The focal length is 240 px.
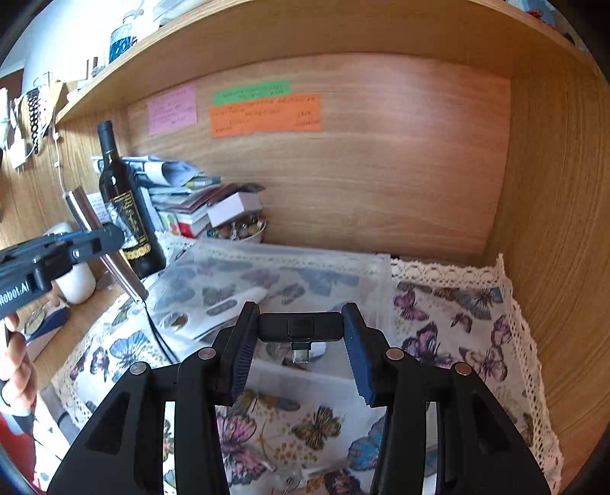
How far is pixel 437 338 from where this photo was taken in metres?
0.228

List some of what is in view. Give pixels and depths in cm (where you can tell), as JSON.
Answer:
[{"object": "butterfly-print cloth", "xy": [458, 328], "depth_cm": 23.2}, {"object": "small black adapter", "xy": [300, 326], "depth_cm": 11.3}, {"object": "clear plastic box", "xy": [290, 281]}]

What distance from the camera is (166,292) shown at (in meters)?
0.317

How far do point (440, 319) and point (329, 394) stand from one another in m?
0.166

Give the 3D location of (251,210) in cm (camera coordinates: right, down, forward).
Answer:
(-8.2, -7.1, 39.3)

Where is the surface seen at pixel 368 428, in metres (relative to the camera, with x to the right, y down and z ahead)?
(0.061, 0.157, 0.160)

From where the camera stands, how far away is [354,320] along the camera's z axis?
10.0cm

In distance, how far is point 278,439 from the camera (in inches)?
6.17

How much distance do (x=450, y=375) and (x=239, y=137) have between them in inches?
16.76

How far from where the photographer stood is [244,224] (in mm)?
395

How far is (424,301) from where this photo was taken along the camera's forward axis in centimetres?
28.1

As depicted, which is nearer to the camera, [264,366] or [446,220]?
[264,366]

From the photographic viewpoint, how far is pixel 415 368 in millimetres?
66

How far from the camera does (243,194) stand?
14.76 inches

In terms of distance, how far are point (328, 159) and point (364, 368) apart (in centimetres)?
33.8

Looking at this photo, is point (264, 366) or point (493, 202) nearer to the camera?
point (264, 366)

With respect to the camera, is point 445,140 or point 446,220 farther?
point 446,220

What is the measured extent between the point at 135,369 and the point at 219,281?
0.289 metres
